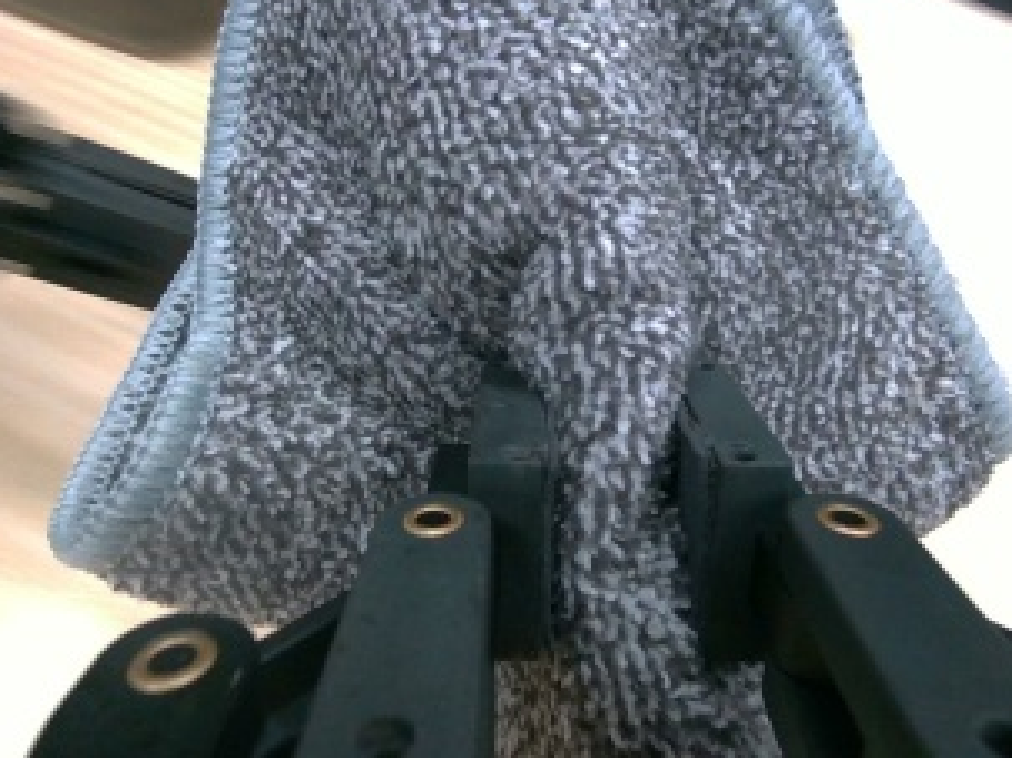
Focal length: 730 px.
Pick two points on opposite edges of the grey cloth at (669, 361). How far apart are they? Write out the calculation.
True span ≈ 12.9 cm
Opposite edges: (200, 202), (991, 470)
Span in the image = √((991 - 200)² + (470 - 202)²) = 835 px
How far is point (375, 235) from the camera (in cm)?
10.2
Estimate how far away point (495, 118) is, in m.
0.10
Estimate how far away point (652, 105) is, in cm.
10.0
